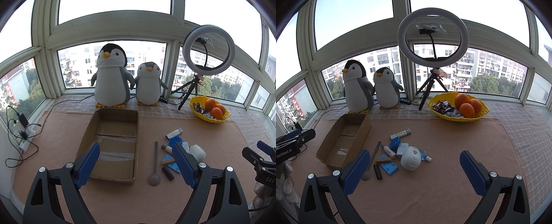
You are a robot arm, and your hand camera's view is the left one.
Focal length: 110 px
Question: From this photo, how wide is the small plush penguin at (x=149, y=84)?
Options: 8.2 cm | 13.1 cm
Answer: 13.1 cm

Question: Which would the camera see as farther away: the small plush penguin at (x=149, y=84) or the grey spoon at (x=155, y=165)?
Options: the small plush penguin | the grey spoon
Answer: the small plush penguin

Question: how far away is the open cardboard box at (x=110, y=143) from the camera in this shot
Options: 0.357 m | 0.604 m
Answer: 0.357 m

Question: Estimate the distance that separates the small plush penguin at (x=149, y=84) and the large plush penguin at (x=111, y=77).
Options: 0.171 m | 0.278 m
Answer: 0.171 m

